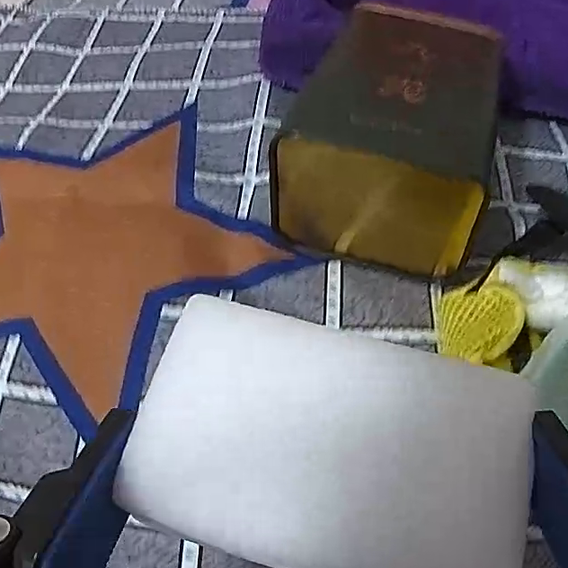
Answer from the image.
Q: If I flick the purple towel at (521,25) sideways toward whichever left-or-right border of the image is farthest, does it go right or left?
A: left
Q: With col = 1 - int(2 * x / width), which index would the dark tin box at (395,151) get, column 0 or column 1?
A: column 0
